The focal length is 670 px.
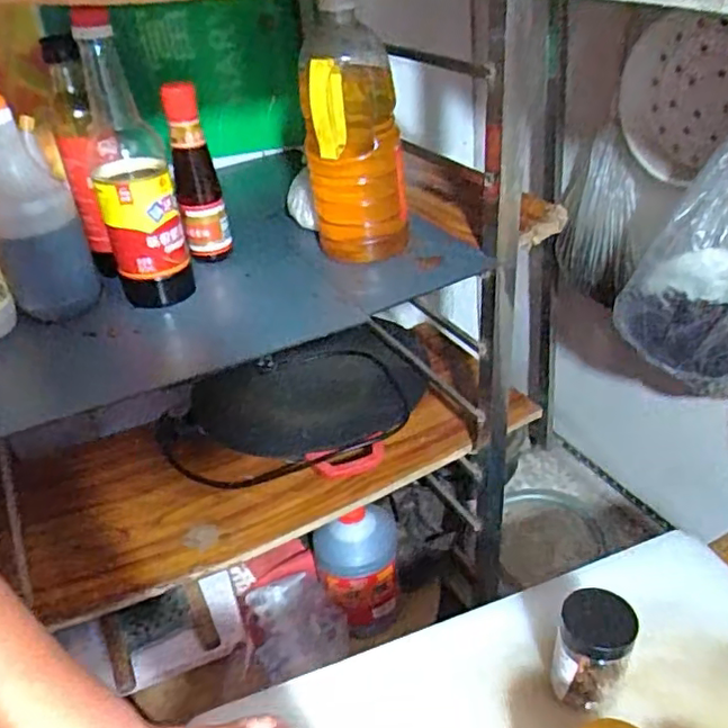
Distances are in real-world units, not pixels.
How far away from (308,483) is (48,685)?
0.635 meters

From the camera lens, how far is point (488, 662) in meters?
0.568

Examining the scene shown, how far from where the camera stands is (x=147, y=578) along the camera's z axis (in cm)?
84.8

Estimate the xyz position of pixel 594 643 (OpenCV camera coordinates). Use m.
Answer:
(0.177, 0.214, 0.494)

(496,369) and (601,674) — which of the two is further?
(496,369)

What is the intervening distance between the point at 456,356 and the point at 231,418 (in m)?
0.404

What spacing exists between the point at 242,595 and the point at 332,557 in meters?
0.189

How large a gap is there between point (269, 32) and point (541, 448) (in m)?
0.899

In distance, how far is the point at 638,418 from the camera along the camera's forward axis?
117.7cm

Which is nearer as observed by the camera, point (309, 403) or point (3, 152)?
point (3, 152)

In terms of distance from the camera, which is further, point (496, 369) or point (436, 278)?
point (496, 369)

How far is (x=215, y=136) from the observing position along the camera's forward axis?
3.714 ft

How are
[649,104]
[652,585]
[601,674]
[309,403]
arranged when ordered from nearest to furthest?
1. [601,674]
2. [652,585]
3. [649,104]
4. [309,403]

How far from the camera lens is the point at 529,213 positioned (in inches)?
32.64

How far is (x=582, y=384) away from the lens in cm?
122.7

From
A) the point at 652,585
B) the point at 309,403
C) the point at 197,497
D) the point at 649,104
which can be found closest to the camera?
the point at 652,585

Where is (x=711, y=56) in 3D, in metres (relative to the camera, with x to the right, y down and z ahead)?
(0.392, -0.345, 0.751)

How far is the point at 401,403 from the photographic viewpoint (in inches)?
39.54

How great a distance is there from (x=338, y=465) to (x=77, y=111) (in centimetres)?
50.6

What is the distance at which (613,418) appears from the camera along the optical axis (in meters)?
1.220

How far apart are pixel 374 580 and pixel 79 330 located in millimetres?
569

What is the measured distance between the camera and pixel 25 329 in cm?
71.2

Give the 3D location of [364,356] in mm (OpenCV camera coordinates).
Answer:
(0, -13, 1132)
